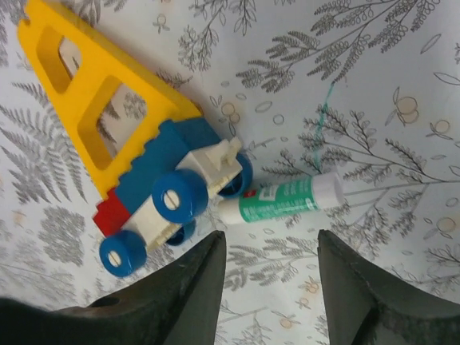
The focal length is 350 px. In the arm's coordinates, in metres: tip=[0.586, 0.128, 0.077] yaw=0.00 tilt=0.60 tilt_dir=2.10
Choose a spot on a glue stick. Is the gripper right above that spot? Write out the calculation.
Glue stick: pixel (313, 193)
Going straight down, the gripper lands at: (300, 199)
Offset right in the image ~ 0.007 m
Offset up in the image ~ 0.004 m
Image right, in the arm's axes = (cos(yaw), sin(yaw)) = (cos(0.00), sin(0.00)) = (1.000, 0.000)
Image up, in the arm's axes = (-sin(yaw), cos(yaw)) = (0.000, 1.000)
Move = offset right * image right + offset up * image up = 0.007 * (1.000, 0.000) + 0.004 * (0.000, 1.000) = (0.007, 0.004) m
Goal = tip + move = (0.586, 0.128) + (0.007, 0.004) = (0.593, 0.132) m
Distance to move = sqrt(0.007**2 + 0.004**2) = 0.008 m
Lined up (within 0.02 m)? 0.008 < 0.02, so yes
